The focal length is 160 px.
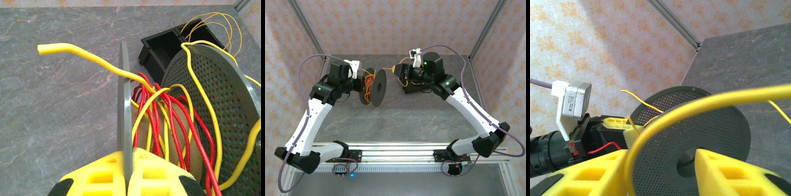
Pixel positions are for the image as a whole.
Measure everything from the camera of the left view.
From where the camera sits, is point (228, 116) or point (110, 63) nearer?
point (228, 116)

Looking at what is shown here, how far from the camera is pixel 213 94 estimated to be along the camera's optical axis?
0.11 meters

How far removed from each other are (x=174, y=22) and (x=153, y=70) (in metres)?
0.27

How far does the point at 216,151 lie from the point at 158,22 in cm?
57.3

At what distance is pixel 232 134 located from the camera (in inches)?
3.73

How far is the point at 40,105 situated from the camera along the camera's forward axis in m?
0.39

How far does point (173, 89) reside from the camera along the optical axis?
0.17 m

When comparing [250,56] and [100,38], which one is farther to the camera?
[250,56]

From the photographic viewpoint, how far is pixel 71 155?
0.36 m

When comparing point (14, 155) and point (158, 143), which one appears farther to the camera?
point (14, 155)

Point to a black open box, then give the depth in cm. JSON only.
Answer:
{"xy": [163, 45], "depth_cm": 52.1}

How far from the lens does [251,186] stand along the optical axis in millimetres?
81

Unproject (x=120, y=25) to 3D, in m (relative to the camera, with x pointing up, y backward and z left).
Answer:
(0.242, -0.535, 0.028)

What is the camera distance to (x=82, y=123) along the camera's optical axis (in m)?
0.39

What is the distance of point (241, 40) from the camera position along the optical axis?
0.65 m

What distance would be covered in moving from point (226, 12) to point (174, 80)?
74.4cm

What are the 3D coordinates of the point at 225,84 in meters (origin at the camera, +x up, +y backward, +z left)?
(0.009, -0.103, -0.062)

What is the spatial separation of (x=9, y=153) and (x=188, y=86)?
38.4cm
